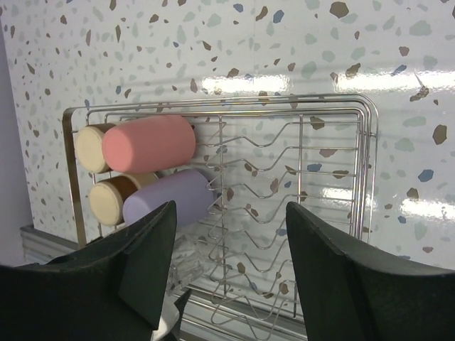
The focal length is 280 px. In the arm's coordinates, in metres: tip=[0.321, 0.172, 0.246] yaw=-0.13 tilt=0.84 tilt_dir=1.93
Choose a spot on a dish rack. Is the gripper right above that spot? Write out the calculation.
Dish rack: pixel (271, 150)
Going straight down, the gripper lands at: (316, 163)
Gap right in the picture ≈ -0.061 m
Gap up in the picture ≈ 0.014 m
Picture right, in the arm's axes = (cos(yaw), sin(yaw)) = (cos(-0.13), sin(-0.13)) = (0.992, -0.130)
Picture up, in the arm's axes = (-sin(yaw), cos(yaw)) = (0.130, 0.992)
Move = gap right × picture right + gap up × picture up = -0.061 × (0.992, -0.130) + 0.014 × (0.130, 0.992) = (-0.059, 0.022) m
Target = tip + move = (0.321, 0.172) + (-0.059, 0.022) = (0.262, 0.194) m
Distance to move = √((-0.059)² + 0.022²) = 0.063 m
Lined up (within 0.02 m)? 0.063 ≥ 0.02, so no
